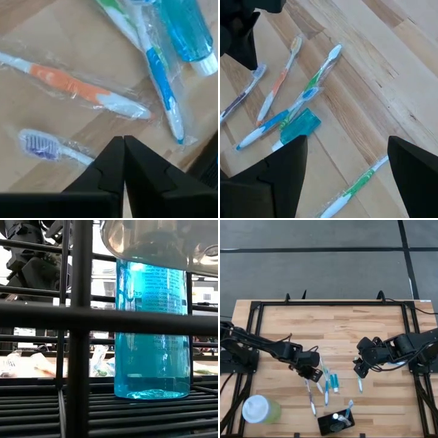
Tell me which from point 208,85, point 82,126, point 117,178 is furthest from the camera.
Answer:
point 208,85

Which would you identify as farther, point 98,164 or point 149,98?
point 149,98

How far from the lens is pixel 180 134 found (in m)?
0.234

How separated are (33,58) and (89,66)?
0.131ft

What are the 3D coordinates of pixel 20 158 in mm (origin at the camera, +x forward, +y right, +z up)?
(166, -65, -36)

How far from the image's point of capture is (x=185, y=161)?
0.267 m

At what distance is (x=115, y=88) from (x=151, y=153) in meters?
0.105

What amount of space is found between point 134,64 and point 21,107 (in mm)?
92

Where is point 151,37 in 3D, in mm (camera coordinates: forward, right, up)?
(171, 32, 53)

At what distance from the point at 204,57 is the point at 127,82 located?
0.067 m

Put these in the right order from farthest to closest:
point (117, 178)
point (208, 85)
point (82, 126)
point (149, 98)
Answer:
point (208, 85) > point (149, 98) > point (82, 126) > point (117, 178)

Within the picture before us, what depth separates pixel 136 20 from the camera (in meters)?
0.157

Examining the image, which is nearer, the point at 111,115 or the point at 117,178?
the point at 117,178

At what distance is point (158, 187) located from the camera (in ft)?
0.201

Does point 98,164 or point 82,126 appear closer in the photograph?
point 98,164

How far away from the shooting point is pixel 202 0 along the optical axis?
0.192m

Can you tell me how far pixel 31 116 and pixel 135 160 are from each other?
102 millimetres

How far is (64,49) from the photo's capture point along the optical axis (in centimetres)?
15.3

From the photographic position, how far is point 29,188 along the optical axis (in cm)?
18.0

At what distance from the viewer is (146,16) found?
16.1 centimetres

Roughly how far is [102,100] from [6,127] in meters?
0.071

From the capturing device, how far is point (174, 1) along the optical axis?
15.7 cm

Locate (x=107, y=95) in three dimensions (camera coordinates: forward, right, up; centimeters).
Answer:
(17.8, -0.2, 1.0)
